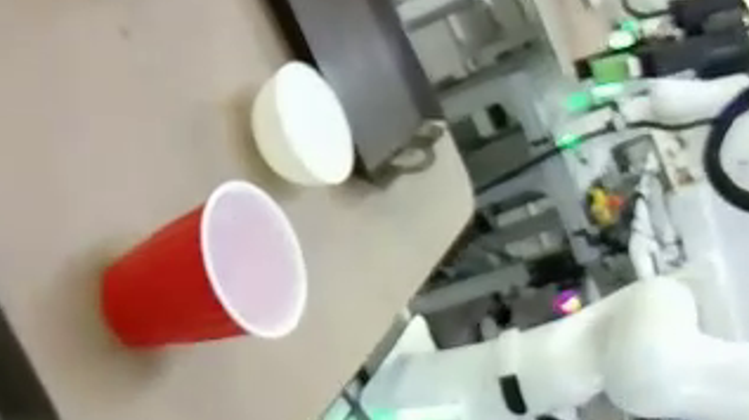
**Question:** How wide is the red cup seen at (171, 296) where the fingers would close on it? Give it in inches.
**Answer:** about 3.1 in

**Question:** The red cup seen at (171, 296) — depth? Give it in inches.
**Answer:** about 19.8 in

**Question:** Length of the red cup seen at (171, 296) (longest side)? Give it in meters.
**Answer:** about 0.125 m

